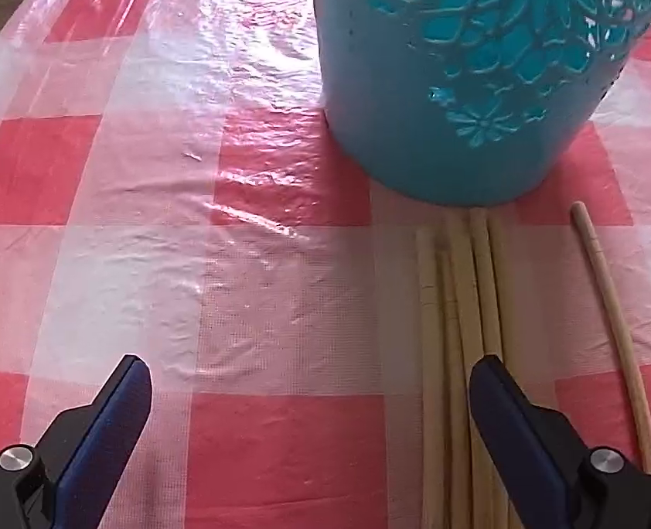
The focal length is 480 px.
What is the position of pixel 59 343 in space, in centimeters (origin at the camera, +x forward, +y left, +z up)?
(13.3, 8.4, -2.6)

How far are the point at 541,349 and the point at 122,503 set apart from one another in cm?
13.4

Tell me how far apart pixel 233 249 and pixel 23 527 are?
4.35 inches

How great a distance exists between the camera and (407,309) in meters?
0.145

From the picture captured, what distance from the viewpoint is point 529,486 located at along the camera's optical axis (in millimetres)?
80

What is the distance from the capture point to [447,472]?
0.122 metres

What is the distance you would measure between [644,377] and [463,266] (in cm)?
7.8

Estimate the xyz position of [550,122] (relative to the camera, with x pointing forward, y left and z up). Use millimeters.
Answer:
(123, -66, 40)

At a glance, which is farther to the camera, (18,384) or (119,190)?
(119,190)

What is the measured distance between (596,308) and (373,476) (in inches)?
3.71

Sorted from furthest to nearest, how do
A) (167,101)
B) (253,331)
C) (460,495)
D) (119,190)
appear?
(167,101), (119,190), (253,331), (460,495)

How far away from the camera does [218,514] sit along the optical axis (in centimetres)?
11.4

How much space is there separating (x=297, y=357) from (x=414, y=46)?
9.1 cm

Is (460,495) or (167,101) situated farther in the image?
(167,101)

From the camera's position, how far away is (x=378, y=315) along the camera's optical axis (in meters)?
0.144

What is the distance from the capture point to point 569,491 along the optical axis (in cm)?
6.9

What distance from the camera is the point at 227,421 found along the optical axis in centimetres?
12.7

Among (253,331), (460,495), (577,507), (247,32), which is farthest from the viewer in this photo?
(247,32)

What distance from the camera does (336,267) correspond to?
5.96 inches

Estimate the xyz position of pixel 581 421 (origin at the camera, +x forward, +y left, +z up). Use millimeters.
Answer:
(128, -80, -50)

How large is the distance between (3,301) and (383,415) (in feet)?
0.431

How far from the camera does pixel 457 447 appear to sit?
12.5 cm

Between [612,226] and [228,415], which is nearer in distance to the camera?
[228,415]
